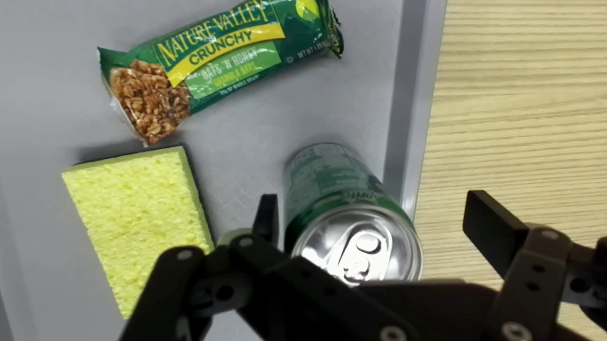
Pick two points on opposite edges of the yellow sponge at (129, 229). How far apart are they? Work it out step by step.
Actual size ≈ 7.3 cm
Opposite edges: (92, 245), (198, 200)
Size in pixels = √((198 − 92)² + (245 − 200)²) = 115 px
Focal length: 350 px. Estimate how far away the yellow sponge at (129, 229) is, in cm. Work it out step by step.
Distance = focal length × actual size / size in pixels = 350 × 7.3 / 115 = 22.2 cm
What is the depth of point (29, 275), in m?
0.24
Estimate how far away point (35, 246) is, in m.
0.24
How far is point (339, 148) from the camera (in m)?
0.21
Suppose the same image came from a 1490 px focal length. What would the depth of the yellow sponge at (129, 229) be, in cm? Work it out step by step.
Distance = focal length × actual size / size in pixels = 1490 × 7.3 / 115 = 94.6 cm
